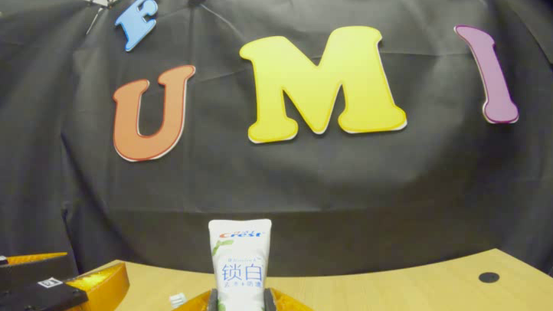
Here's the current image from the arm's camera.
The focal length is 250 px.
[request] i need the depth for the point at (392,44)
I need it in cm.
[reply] 50.2 cm
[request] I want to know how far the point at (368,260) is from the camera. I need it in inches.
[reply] 19.3 in
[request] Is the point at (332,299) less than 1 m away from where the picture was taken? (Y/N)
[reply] Y
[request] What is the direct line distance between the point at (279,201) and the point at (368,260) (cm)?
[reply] 26.5 cm
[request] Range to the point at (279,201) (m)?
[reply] 0.538 m
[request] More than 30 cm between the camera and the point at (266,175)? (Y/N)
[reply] Y
